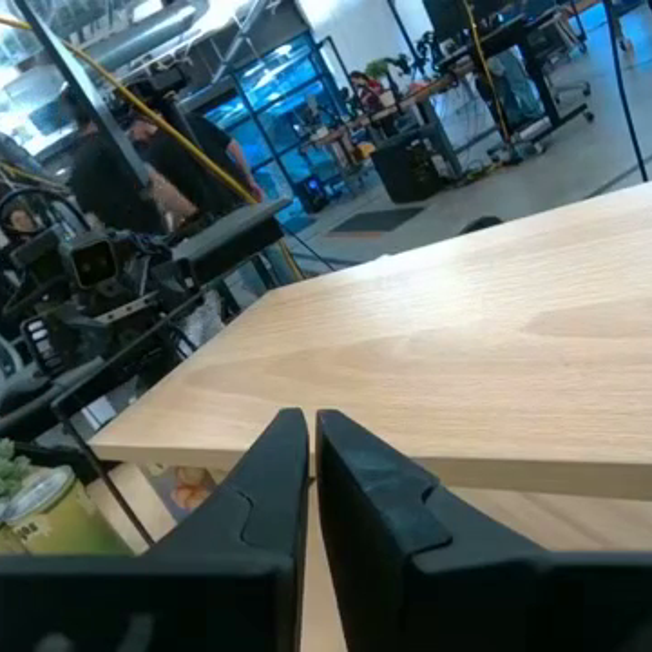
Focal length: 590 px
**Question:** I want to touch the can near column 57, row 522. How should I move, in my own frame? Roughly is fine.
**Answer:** Left 0.18 m, down 0.26 m, forward 0.30 m

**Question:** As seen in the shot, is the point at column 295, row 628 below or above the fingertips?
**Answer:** Below

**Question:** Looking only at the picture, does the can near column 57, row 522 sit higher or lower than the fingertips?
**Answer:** Lower

